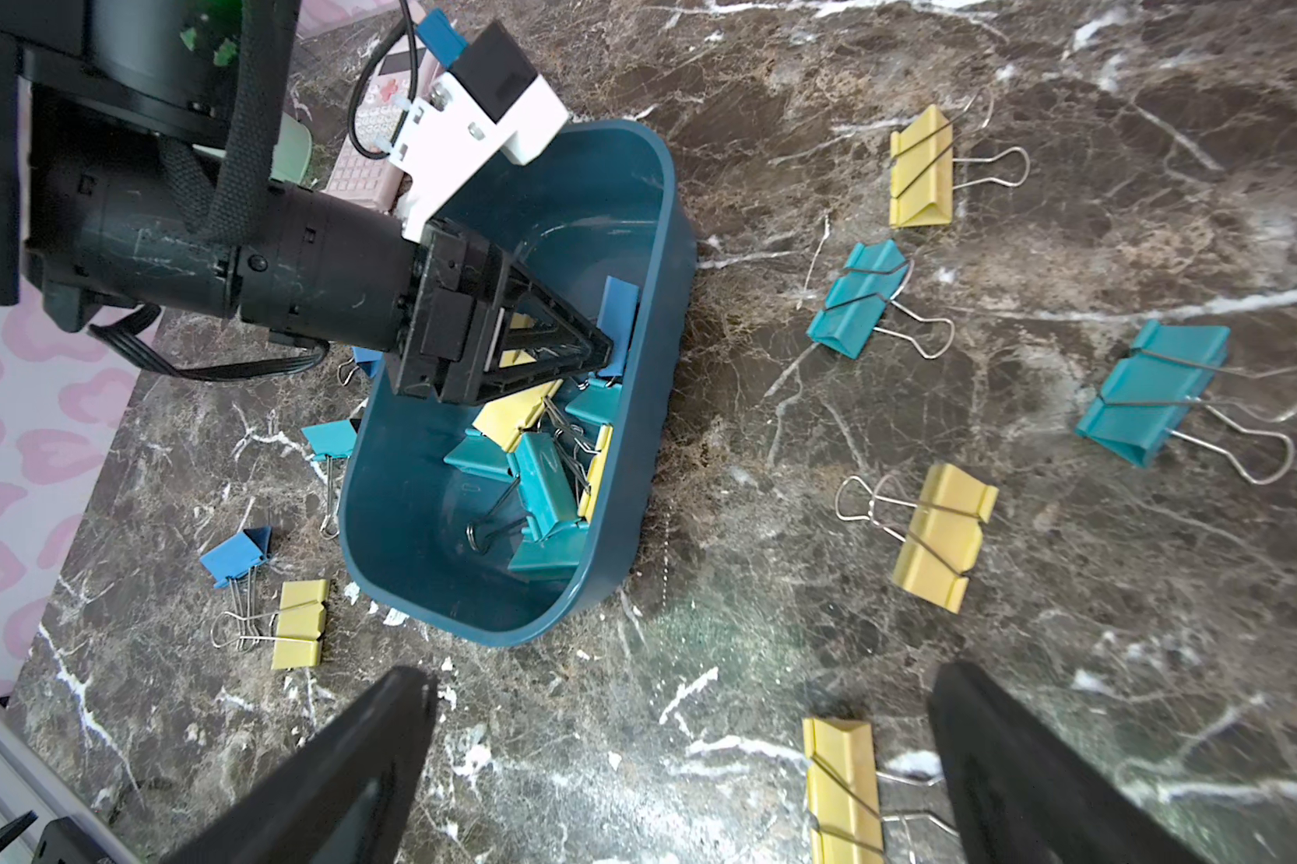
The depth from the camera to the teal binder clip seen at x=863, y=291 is 24.3cm.
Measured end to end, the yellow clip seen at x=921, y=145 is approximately 5.2cm.
